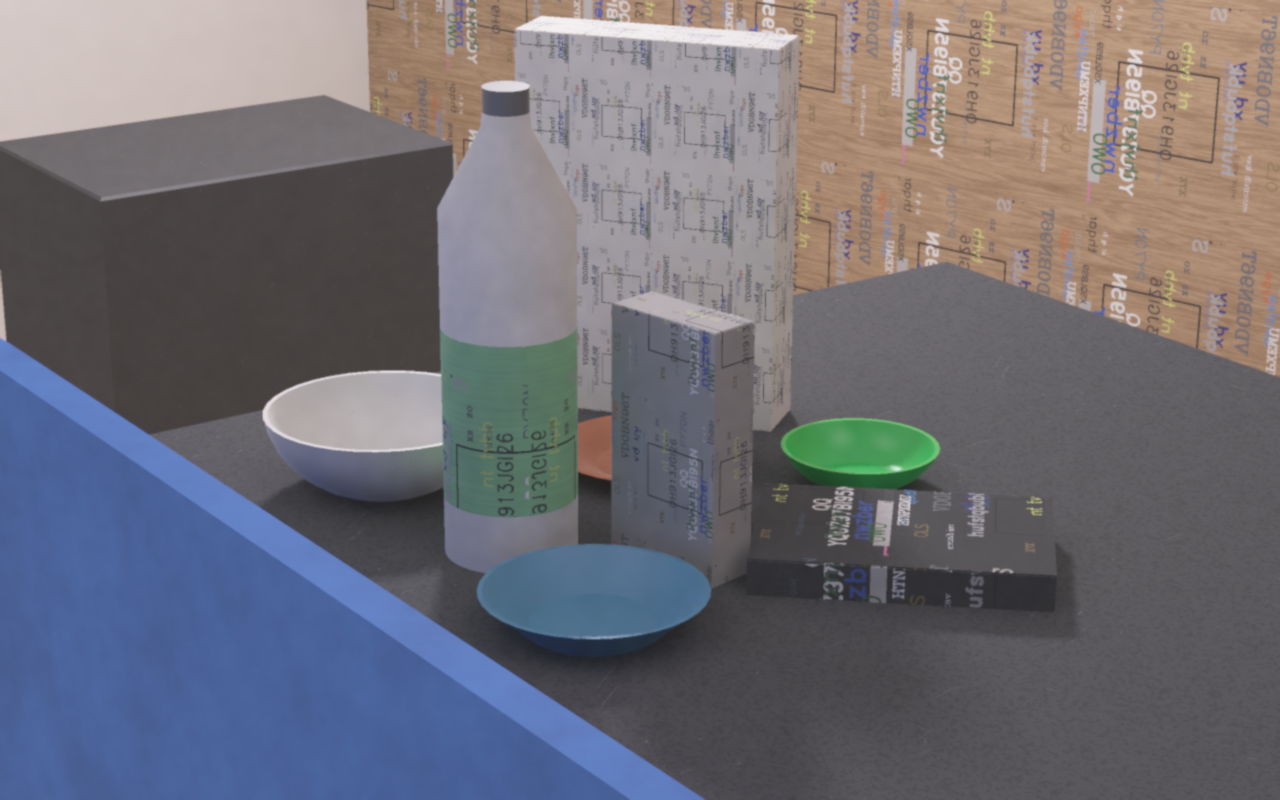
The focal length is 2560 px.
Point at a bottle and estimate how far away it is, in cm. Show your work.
Position in the image: (508, 343)
Edges: (506, 81), (509, 558)
Size in pixels = √((509 − 506)² + (558 − 81)²) = 477 px
Real size ≈ 30.6 cm
Distance = focal length × real size ÷ size in pixels = 2560 × 30.6 ÷ 477 = 164.2 cm
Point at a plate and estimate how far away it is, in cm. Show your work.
Position in the image: (593, 597)
Edges: (479, 600), (707, 600)
Size in pixels = 707 − 479 = 228 px
Real size ≈ 13.9 cm
Distance = focal length × real size ÷ size in pixels = 2560 × 13.9 ÷ 228 = 156.1 cm
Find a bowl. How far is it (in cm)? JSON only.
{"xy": [363, 425], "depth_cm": 185.4}
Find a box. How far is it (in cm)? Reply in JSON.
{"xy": [673, 178], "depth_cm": 186.4}
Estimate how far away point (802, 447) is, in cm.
182.8
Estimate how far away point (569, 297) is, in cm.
161.6
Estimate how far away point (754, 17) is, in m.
4.818
